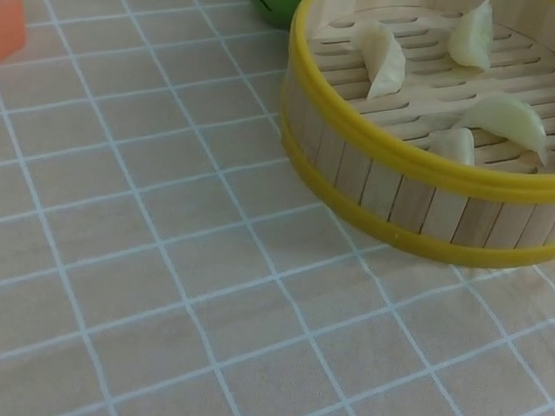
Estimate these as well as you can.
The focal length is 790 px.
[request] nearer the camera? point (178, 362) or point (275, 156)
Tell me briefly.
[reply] Point (178, 362) is the nearer one.
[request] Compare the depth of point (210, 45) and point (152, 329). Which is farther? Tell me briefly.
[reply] Point (210, 45) is more distant.
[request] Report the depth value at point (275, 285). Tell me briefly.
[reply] Its depth is about 407 millimeters.
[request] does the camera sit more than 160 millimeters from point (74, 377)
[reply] yes
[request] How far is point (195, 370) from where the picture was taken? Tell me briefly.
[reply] Somewhere near 366 millimeters.
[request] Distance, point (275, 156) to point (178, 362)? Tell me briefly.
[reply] 151 millimeters or so.
